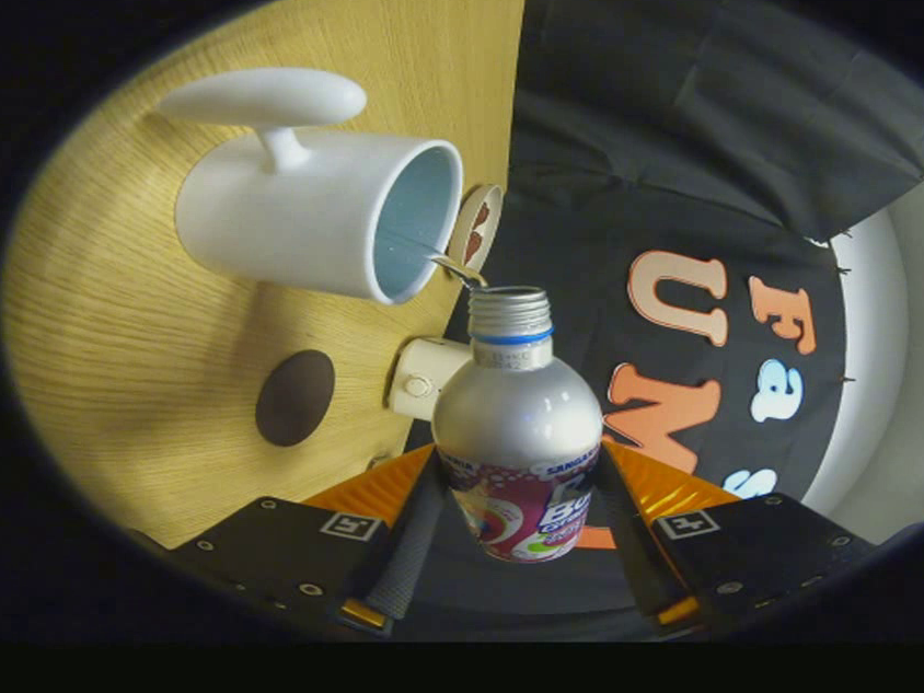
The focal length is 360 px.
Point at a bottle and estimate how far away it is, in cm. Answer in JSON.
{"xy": [518, 418], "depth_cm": 10.8}
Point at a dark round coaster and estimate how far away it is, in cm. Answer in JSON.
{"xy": [295, 399], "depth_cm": 25.1}
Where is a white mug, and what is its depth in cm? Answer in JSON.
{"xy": [313, 207], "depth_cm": 8.8}
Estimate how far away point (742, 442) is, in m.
0.74
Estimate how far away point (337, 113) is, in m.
0.06
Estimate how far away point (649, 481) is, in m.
0.10
